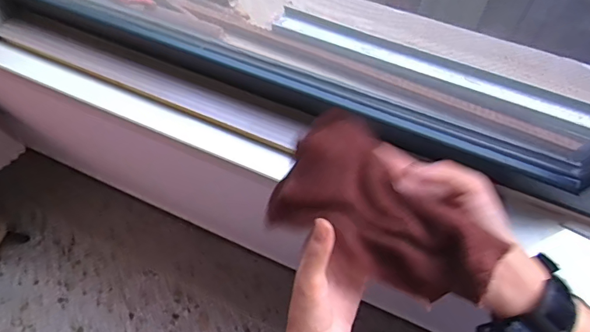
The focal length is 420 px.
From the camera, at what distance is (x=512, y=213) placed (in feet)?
2.001

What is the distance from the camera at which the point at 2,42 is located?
2.432ft

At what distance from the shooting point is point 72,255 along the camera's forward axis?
1481 millimetres

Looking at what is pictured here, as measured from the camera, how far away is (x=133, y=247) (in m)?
1.466

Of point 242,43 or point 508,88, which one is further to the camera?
point 242,43

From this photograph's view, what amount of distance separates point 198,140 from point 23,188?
1.104m

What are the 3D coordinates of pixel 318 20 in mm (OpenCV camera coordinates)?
(41, -252, 727)

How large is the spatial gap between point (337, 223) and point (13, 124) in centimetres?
129.9

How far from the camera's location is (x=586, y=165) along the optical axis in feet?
1.702

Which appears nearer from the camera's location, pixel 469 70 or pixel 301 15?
pixel 469 70

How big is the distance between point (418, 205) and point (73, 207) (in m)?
1.467

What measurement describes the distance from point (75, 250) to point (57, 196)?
0.201 meters

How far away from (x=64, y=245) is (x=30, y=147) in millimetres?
370

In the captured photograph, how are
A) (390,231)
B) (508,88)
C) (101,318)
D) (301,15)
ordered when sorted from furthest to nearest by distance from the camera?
(101,318), (301,15), (508,88), (390,231)

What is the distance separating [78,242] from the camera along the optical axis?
1.498m

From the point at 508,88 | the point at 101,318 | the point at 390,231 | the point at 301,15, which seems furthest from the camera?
the point at 101,318

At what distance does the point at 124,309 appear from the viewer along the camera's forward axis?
4.594 feet

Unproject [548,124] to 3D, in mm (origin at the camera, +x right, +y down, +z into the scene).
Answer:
(374, -61, 620)

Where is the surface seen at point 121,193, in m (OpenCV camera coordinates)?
(-0.612, 0.098, 1.485)

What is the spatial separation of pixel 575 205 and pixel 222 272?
44.27 inches

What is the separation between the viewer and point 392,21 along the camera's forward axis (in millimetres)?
748

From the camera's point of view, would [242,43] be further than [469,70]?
Yes

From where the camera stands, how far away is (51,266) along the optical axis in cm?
147.0
